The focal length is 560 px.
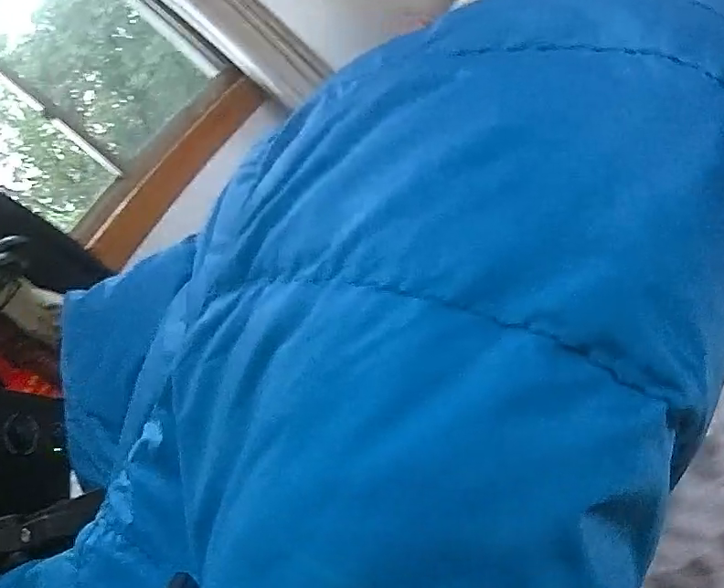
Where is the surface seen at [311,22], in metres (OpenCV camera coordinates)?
(-0.204, -1.279, 2.384)

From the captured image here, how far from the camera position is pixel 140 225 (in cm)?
175.6

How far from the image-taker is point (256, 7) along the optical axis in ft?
6.688

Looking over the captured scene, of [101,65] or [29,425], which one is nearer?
[29,425]

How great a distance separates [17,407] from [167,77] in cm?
215.5

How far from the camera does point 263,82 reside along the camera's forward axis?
2085 millimetres

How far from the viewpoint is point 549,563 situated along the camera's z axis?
0.191 feet

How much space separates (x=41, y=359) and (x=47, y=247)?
0.922ft

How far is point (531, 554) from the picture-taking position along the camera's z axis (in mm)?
59

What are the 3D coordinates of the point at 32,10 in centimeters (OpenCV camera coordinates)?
(-116.1, -116.3, 166.1)

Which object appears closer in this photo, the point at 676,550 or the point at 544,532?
the point at 544,532

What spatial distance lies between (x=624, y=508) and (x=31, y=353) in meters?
1.440

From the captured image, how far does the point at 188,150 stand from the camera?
192.6cm

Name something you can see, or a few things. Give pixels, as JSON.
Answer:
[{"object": "jacket", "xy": [462, 362]}]

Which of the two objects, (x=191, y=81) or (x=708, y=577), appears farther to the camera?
(x=191, y=81)

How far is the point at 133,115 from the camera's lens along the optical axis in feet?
6.270

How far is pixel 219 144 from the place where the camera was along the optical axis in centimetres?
200.6

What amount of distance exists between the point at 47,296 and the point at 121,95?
1.047 meters
